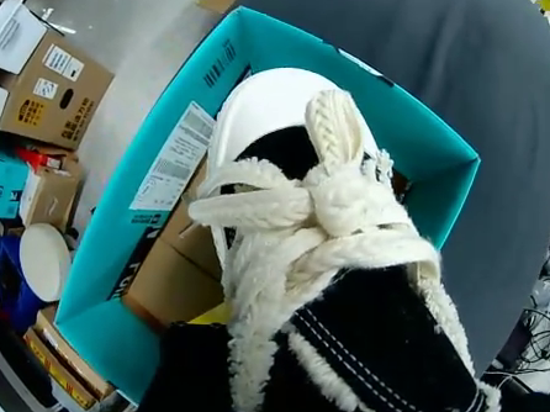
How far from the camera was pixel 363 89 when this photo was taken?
18.0 centimetres

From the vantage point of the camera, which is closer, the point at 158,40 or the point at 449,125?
the point at 449,125

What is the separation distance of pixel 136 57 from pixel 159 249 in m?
1.328

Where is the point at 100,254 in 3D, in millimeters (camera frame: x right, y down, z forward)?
(-157, 45, 196)

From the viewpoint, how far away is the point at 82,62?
0.861 m

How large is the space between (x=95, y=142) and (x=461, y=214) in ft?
4.929

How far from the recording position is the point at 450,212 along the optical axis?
0.159 m

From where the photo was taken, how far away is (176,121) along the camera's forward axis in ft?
0.642

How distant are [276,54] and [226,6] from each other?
0.825 m

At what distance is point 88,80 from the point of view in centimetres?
96.2

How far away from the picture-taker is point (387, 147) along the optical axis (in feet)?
0.766

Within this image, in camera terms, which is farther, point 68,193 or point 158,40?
point 158,40

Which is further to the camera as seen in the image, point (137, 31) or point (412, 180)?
point (137, 31)

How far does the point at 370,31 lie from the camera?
0.302 m

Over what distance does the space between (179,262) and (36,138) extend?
3.903 ft

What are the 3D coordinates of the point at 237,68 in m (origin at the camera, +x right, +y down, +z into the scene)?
(-0.034, -0.134, 0.227)

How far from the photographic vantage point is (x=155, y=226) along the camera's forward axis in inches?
10.50

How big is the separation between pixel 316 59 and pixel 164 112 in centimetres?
12.4

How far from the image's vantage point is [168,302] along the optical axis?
1.003 ft

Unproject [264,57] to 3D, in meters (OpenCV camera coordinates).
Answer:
(-0.007, -0.140, 0.218)

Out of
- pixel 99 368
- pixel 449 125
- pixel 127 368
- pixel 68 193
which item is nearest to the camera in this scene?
pixel 99 368

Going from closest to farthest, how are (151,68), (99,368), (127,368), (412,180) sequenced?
(99,368), (127,368), (412,180), (151,68)

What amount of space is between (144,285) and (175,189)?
0.150 m
